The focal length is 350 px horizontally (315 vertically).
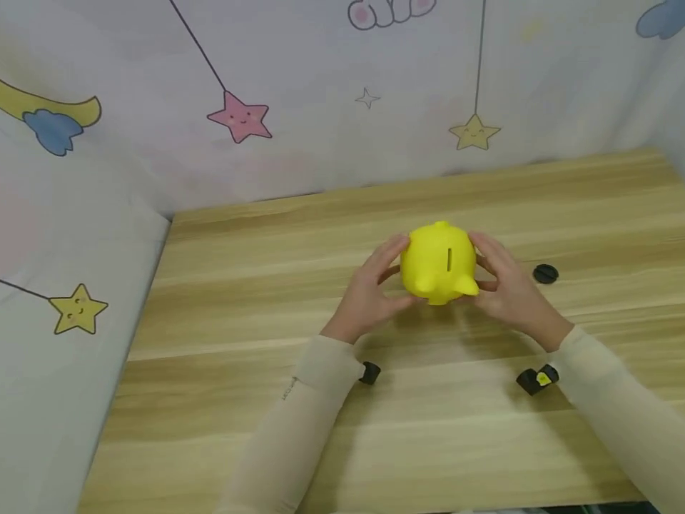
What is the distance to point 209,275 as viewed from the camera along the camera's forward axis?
0.66 meters

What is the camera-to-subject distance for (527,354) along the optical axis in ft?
1.58

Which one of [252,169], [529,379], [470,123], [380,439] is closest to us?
[529,379]

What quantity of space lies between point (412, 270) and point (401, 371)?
6.98 inches

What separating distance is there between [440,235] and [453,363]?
21.1 centimetres

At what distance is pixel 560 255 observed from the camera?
542 mm

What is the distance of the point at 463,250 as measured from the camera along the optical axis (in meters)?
0.42

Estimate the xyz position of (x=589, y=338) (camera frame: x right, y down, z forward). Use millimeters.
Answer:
(269, 99, 356)

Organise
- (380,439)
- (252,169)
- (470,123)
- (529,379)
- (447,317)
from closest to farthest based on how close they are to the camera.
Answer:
1. (529,379)
2. (380,439)
3. (447,317)
4. (470,123)
5. (252,169)

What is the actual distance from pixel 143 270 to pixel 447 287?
1.872 ft

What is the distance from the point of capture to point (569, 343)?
36.0 centimetres

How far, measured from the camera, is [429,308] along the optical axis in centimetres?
54.5

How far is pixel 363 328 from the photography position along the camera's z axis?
43.9 centimetres

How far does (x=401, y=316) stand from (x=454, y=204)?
252mm

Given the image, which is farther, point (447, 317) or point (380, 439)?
point (447, 317)

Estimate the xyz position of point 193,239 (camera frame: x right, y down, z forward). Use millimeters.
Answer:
(-298, -38, 740)

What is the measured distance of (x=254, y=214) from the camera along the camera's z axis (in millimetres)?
727

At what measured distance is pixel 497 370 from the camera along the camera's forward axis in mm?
477

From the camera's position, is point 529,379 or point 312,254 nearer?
point 529,379

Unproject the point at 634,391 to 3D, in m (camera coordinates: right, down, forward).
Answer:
(0.307, 0.157, 0.338)

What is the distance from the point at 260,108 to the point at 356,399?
52.6 cm

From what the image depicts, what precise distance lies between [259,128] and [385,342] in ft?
1.49

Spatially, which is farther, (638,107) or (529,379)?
(638,107)
